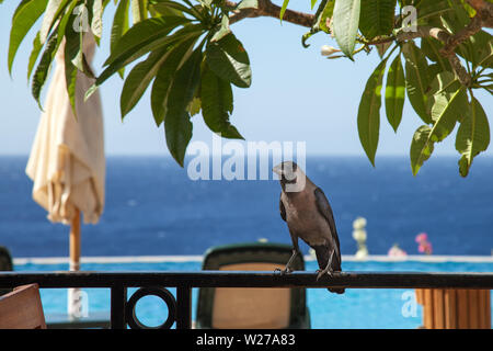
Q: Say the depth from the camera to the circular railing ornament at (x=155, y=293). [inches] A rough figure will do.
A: Around 89 in.
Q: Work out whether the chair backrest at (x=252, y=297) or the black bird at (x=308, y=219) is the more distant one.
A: Farther: the chair backrest
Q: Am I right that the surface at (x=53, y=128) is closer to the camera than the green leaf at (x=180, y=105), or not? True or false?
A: False
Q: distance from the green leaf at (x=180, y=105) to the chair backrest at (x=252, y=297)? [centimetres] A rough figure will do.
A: Roughly 208 cm in a straight line.
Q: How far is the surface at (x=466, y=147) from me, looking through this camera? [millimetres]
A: Around 2281 mm.
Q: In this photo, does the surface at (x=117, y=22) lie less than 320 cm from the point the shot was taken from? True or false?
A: True
